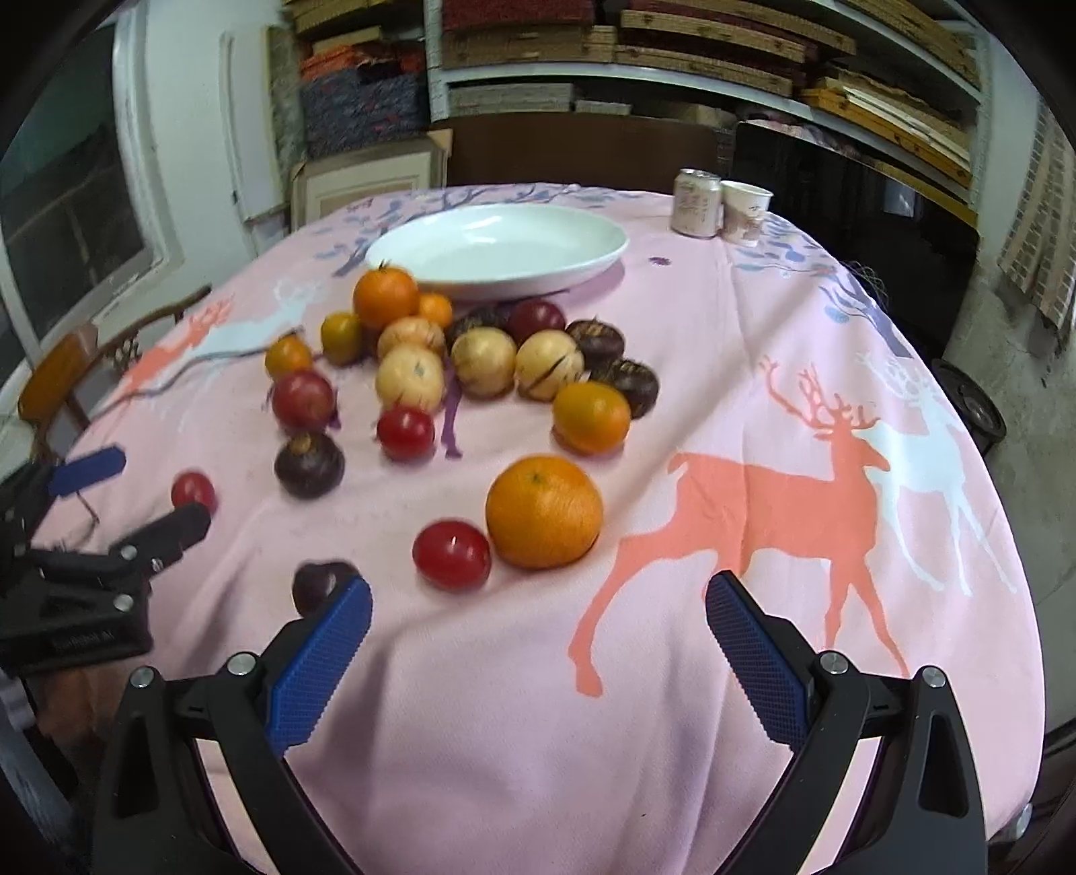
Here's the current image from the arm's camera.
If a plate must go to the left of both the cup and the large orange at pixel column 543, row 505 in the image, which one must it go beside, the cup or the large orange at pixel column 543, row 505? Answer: The large orange.
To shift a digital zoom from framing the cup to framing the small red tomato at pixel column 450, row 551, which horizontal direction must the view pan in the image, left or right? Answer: Left.
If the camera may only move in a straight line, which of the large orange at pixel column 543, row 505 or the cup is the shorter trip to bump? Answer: The large orange.
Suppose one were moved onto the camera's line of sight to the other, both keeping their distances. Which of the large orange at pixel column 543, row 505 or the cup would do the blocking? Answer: The large orange.
